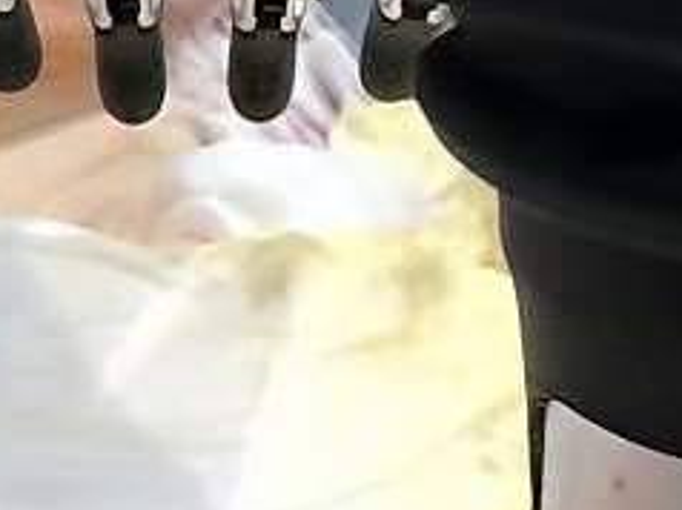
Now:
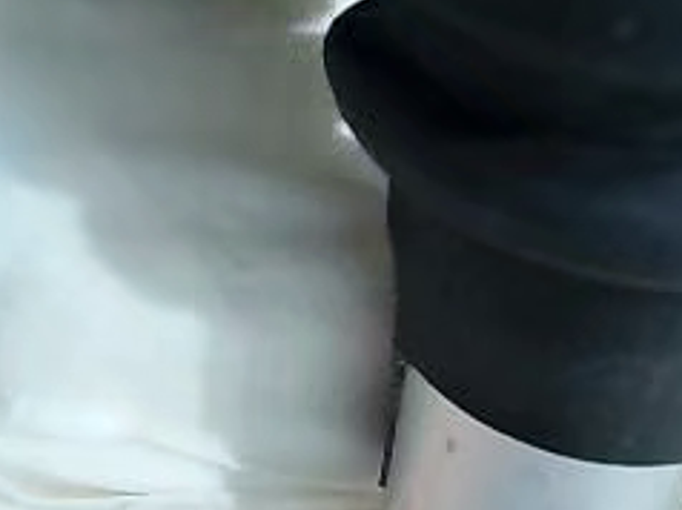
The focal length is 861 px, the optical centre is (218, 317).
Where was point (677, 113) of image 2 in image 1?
on the gripper
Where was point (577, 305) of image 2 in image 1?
on the gripper
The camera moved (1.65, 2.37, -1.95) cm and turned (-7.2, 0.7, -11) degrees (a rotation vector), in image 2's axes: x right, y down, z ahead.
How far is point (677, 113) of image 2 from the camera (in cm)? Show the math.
In image 1: it moves with the camera, so can't triangulate
Estimated depth ≈ 5.3 cm
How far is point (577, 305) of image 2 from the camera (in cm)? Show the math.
In image 1: it moves with the camera, so can't triangulate
Estimated depth ≈ 6.3 cm
